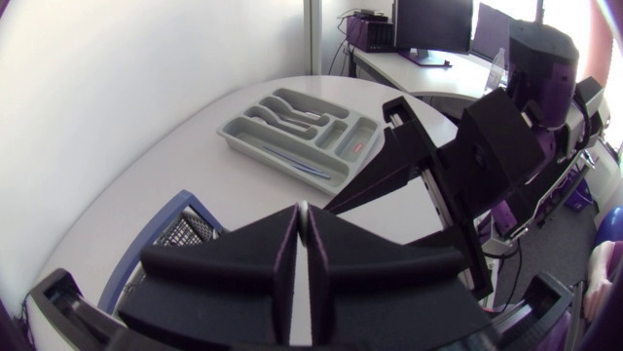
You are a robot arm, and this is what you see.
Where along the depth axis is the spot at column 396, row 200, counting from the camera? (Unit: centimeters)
43.8cm

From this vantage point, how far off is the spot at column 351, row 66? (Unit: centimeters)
135.9cm

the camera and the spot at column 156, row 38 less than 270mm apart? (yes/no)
no

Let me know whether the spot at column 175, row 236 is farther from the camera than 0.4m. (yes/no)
no

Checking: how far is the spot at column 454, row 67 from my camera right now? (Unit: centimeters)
110.3cm

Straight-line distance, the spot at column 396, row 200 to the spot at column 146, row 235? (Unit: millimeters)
446mm

